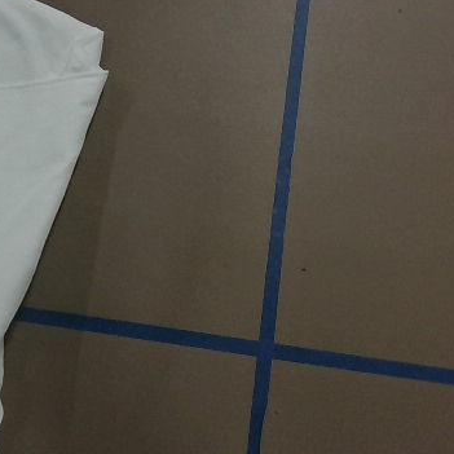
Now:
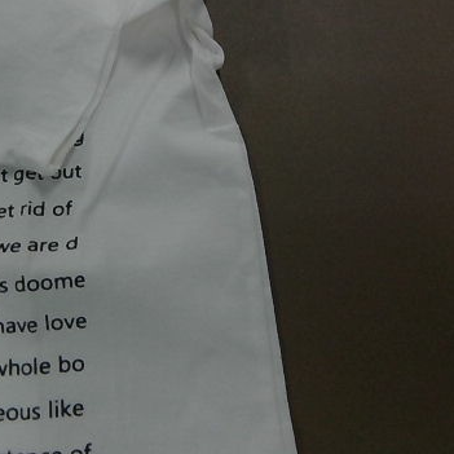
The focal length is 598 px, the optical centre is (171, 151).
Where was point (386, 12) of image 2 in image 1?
[171, 392]
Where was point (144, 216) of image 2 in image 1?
out of view
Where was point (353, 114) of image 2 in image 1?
out of view
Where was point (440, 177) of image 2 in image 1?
out of view
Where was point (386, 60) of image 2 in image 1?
[156, 445]
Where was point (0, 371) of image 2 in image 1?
out of view
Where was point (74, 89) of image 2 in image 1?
out of view
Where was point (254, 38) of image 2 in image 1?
[42, 392]
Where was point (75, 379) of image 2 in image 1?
out of view
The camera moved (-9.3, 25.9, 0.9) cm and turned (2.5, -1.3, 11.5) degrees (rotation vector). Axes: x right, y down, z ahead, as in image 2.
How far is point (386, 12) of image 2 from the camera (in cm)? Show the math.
Same point in image 1: (171, 392)
Lens distortion: small
With the camera's turn undone = (171, 392) rotated by (-2.5, 1.3, -11.5) degrees = (236, 417)
Disparity in y = 417 - 12 = 405 px
Pixels from centre = 417 - 151 = 266 px
Depth = (focal length × move down - pixels from centre × move ahead) / disparity = (598 × 25.9 - 266 × 0.9) / 405 = (15488.2 - 239.4) / 405 = 15248.8 / 405 = 37.7 cm
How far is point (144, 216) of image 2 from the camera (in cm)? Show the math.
Same point in image 1: out of view, so can't triangulate
Depth ≈ 34.4 cm
